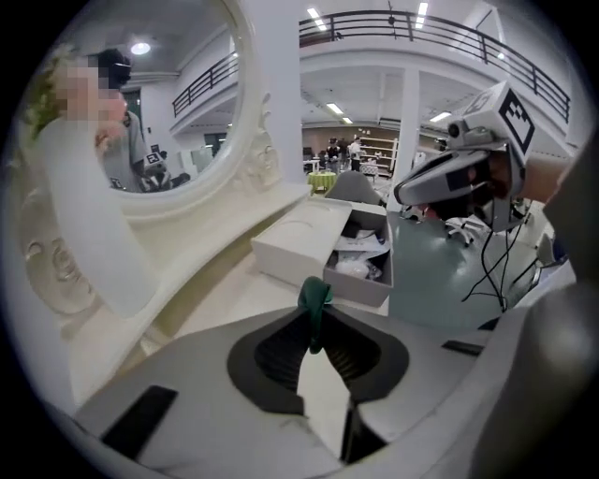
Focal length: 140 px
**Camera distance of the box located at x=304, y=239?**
253 millimeters

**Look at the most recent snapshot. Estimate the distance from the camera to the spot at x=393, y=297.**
950 millimeters

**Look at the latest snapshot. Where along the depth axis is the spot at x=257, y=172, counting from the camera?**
402 millimeters

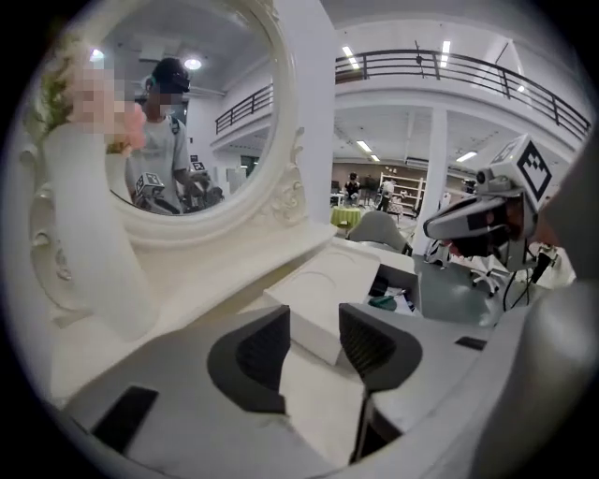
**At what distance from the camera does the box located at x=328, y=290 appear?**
232 millimeters

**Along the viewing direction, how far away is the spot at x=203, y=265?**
239 millimeters

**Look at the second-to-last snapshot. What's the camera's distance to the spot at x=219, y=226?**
276 millimeters

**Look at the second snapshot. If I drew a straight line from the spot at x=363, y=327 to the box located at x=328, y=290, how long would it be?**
163 millimeters

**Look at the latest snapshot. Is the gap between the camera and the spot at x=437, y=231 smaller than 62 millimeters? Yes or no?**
No

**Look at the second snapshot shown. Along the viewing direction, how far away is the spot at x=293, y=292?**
220 millimeters

